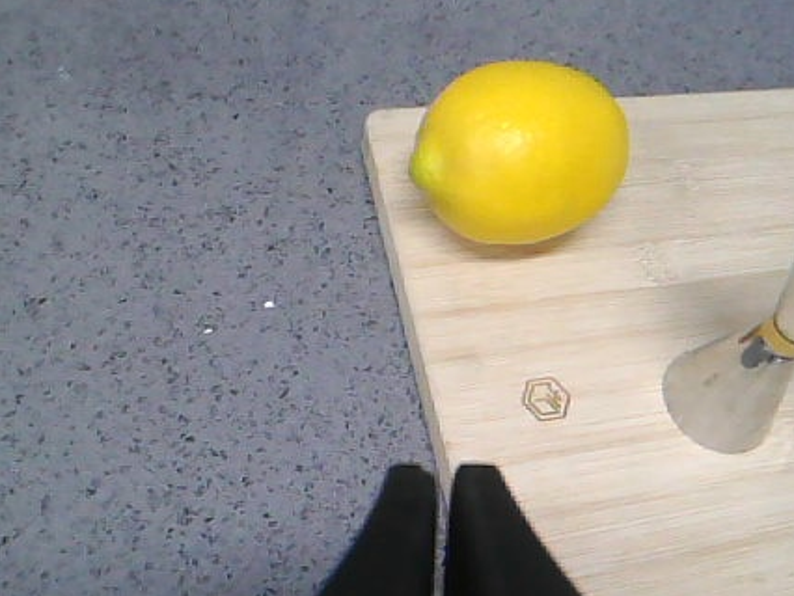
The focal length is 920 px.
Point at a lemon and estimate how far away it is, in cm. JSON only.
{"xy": [517, 159], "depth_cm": 30.6}
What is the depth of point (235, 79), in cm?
40.0
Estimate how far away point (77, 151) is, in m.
0.36
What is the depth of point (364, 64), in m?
0.42
